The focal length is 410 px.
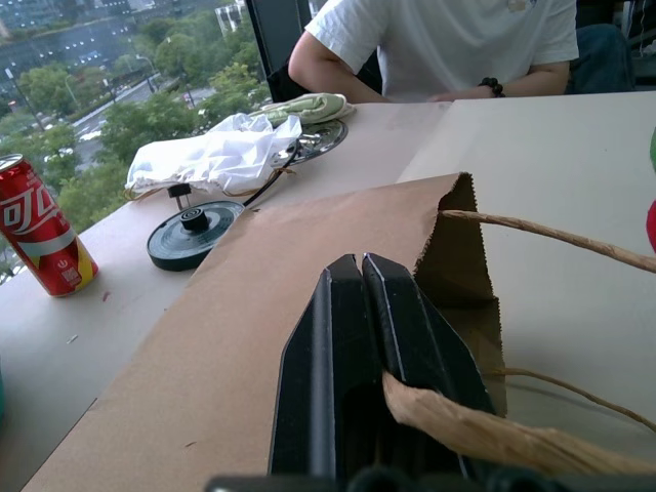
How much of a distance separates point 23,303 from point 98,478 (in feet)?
1.304

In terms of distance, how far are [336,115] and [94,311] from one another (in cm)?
53.3

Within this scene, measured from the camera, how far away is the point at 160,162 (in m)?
0.599

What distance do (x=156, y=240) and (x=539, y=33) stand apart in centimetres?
80.9

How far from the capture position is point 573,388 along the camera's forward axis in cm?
21.9

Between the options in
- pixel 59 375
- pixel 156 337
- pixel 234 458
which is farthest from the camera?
pixel 59 375

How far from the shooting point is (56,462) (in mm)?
148

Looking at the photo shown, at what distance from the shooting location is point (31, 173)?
0.404 meters

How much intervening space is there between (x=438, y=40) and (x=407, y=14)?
77mm

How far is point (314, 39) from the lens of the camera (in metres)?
0.784

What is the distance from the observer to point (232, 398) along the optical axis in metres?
0.146

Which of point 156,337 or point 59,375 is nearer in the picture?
point 156,337

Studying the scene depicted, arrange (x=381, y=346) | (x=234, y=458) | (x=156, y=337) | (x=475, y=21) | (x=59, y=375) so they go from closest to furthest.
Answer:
(x=381, y=346), (x=234, y=458), (x=156, y=337), (x=59, y=375), (x=475, y=21)

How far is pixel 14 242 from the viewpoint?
41.3 cm

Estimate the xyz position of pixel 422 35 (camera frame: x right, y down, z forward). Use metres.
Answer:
(0.186, -0.420, 0.781)

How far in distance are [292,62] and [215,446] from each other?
2.672 ft

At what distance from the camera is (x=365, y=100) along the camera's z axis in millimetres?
832

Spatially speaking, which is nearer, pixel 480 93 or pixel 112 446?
pixel 112 446

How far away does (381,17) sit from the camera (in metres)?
0.772

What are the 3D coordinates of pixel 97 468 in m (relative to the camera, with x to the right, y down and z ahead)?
(-0.079, 0.075, 0.139)

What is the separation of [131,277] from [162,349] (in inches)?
11.01

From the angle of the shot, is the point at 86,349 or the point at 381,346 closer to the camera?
the point at 381,346

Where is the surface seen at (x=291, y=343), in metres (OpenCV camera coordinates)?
(-0.006, 0.016, 0.068)
